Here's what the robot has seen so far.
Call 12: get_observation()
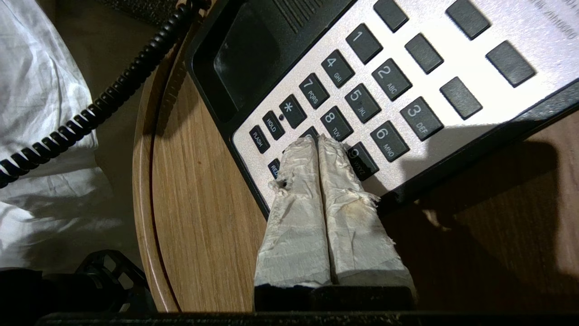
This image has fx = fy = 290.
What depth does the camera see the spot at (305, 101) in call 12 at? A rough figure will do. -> 142mm from the camera.
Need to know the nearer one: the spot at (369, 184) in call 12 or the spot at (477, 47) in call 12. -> Pretty sure it's the spot at (477, 47) in call 12.
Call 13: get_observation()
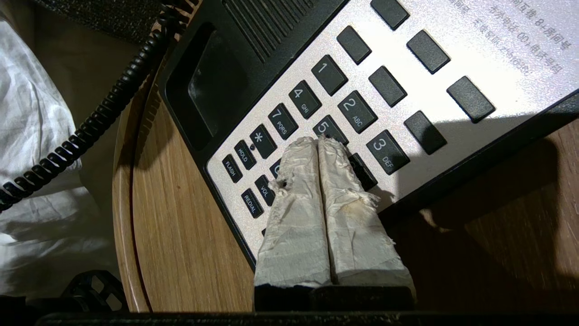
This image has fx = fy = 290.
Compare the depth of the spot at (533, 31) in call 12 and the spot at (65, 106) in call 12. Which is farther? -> Probably the spot at (65, 106) in call 12.
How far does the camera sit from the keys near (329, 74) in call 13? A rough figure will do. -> About 121mm.
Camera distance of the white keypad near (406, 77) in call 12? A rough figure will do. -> I'd say 115mm.
